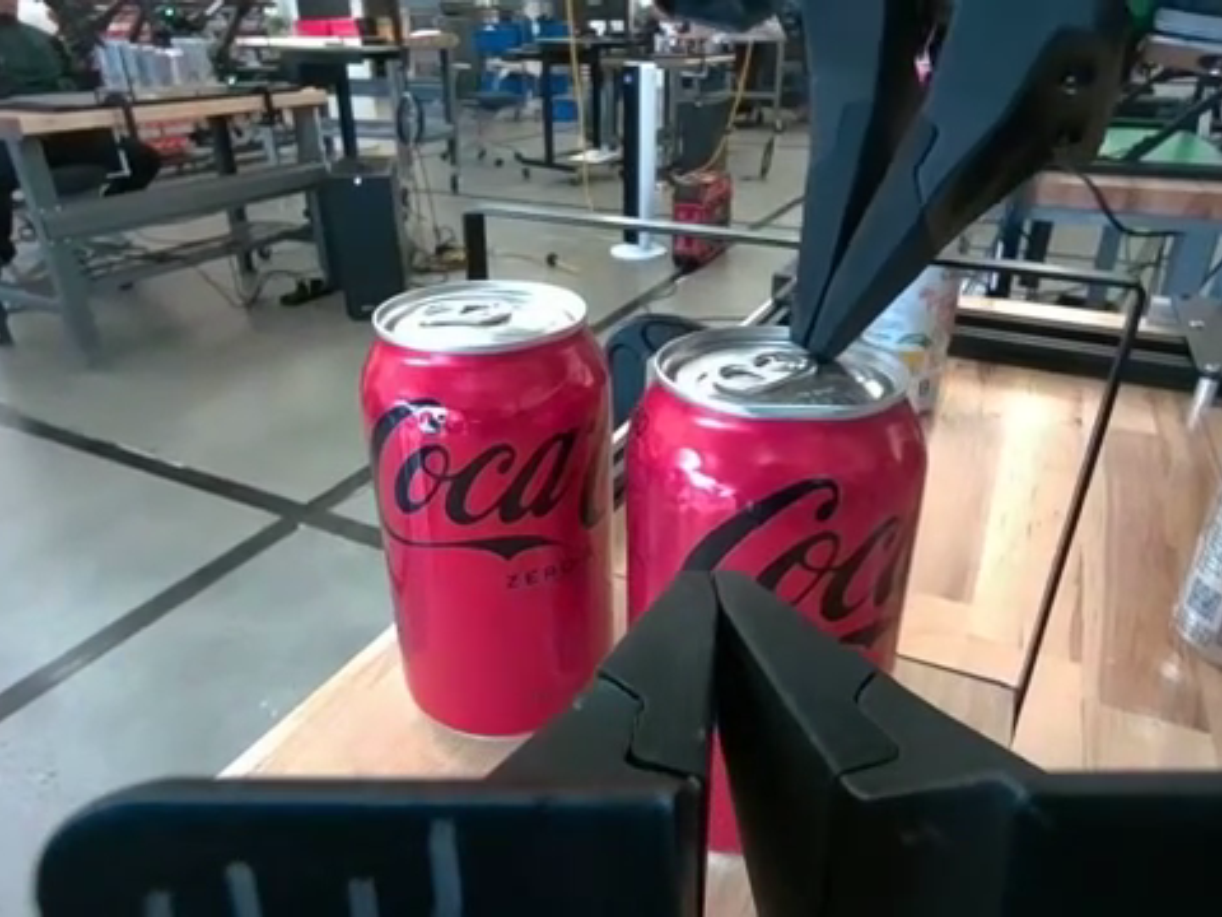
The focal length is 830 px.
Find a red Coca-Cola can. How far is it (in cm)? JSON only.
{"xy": [484, 373], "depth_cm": 19.1}
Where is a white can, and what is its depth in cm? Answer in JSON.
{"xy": [915, 327], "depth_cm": 52.6}
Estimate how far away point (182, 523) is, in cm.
205.1
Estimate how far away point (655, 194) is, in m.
4.096
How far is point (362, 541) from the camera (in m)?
1.984
